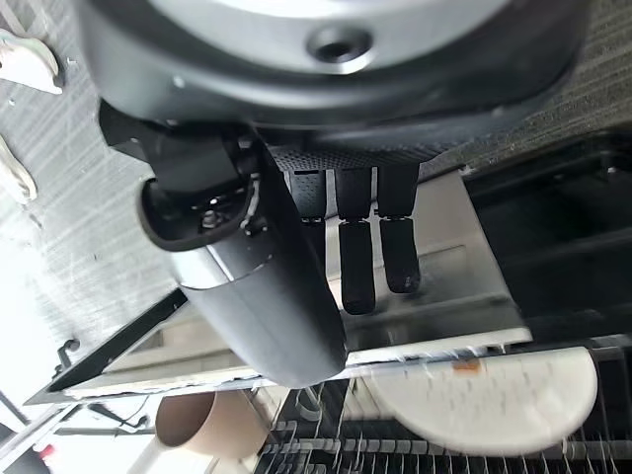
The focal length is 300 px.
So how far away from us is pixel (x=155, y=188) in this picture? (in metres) 0.060 m
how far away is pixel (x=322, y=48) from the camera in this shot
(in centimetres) 4.2 cm
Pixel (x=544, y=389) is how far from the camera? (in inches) 10.8 in
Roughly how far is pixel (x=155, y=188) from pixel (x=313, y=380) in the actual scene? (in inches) 2.6 in
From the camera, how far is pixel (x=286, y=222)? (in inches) 2.6 in
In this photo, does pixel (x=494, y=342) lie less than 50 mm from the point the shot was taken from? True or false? False
